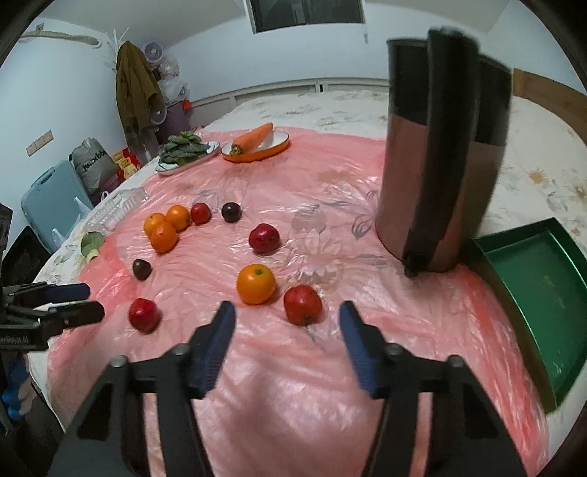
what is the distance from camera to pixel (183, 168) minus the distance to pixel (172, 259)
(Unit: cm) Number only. 21.2
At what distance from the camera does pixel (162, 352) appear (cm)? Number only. 16.3
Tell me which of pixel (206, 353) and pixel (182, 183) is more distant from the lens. pixel (182, 183)
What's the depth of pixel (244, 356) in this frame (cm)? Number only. 15.9
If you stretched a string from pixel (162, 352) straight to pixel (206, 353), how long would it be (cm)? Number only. 13.2
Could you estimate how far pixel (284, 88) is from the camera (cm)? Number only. 163.0
